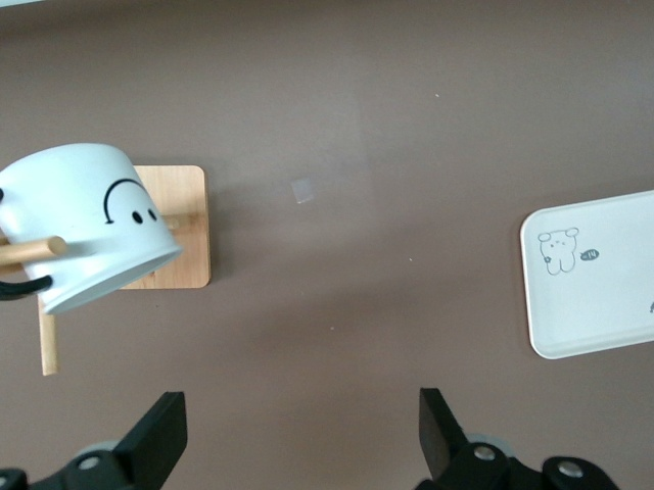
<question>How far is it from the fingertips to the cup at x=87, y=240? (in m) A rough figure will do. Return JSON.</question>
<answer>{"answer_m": 0.16}</answer>
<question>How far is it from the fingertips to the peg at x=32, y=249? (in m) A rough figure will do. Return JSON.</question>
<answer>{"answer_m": 0.15}</answer>
